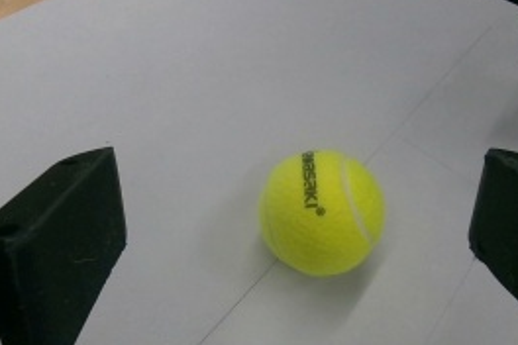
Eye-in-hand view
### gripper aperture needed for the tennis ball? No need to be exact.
approx. 0.06 m

